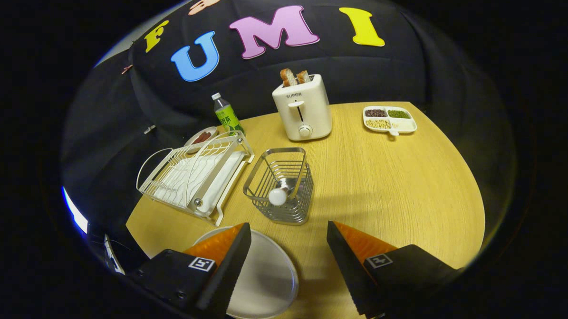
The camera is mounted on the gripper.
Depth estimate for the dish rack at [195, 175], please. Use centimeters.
43.4 centimeters.
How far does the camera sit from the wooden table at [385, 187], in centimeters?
Depth: 23.1 centimeters.
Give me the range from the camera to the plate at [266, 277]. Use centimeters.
It's about 15.9 centimeters away.
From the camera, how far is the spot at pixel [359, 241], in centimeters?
Estimated at 9.1 centimeters.
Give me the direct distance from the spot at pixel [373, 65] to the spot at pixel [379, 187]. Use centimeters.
Close to 62.8 centimeters.
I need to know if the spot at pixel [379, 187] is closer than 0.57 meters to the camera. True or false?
true
